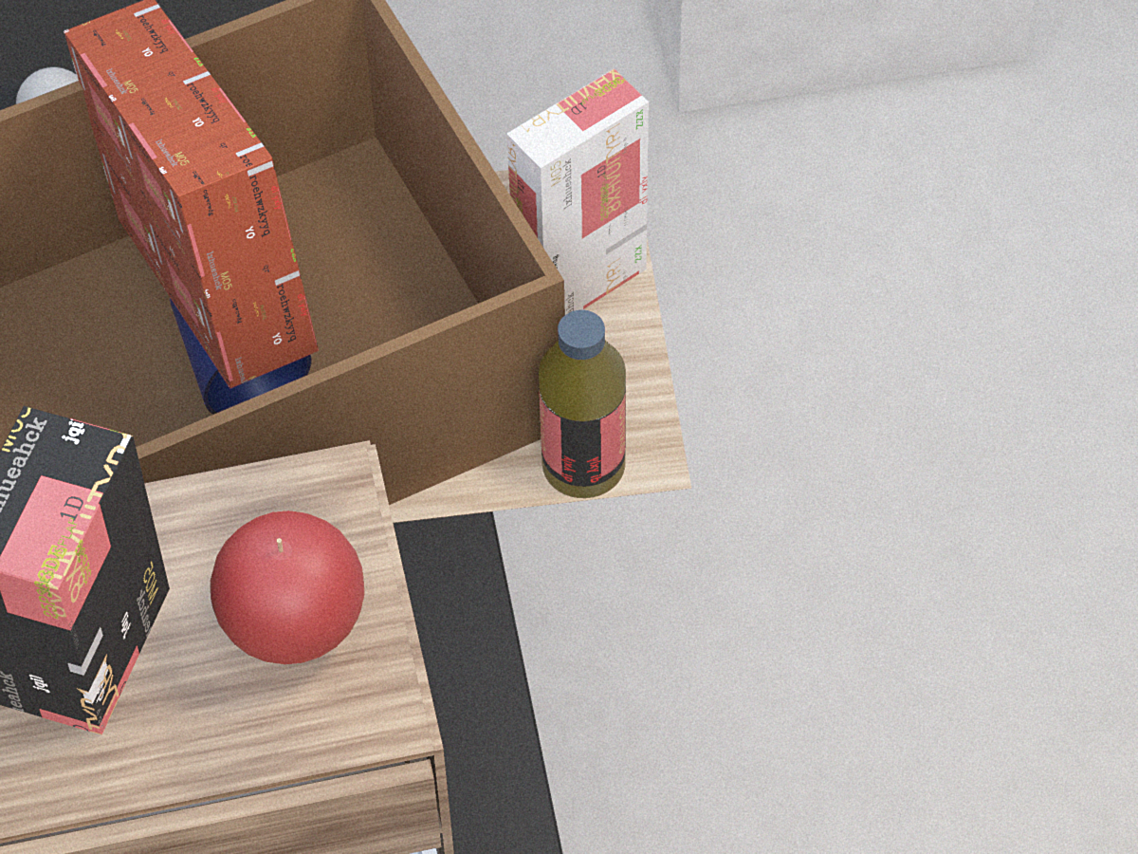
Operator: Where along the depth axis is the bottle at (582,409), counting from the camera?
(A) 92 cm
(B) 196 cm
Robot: B
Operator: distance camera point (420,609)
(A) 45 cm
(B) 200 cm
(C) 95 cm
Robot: B
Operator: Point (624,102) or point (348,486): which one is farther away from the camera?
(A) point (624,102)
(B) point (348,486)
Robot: A
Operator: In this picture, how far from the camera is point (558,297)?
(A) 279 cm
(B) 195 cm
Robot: B
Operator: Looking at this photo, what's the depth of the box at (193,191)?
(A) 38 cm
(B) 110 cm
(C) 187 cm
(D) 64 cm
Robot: C
